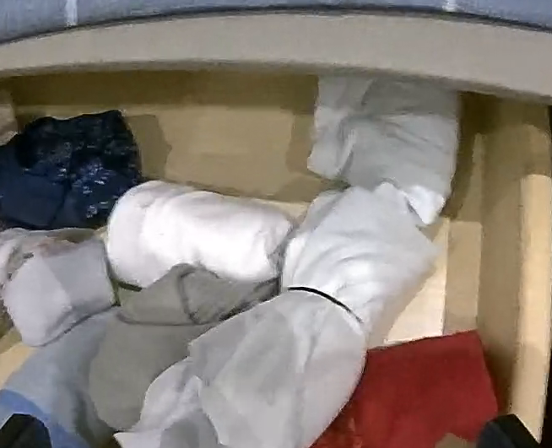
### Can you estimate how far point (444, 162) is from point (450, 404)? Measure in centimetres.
Just about 11.5 cm.

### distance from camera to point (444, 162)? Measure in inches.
That's 9.6 in.

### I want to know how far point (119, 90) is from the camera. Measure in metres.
Estimated at 0.323 m.

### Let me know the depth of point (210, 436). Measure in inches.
6.2 in.

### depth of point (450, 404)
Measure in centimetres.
Around 19.8 cm.

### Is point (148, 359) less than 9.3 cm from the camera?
no

